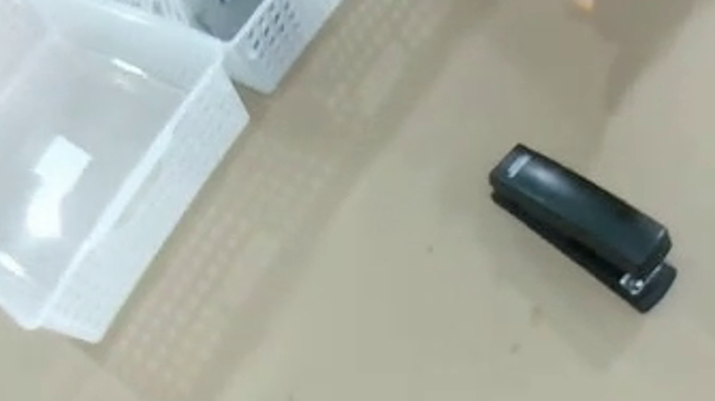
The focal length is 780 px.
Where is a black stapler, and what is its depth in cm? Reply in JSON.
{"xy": [581, 222], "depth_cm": 40.4}
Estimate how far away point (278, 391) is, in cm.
45.5
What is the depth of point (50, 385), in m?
0.485
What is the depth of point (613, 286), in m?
0.434
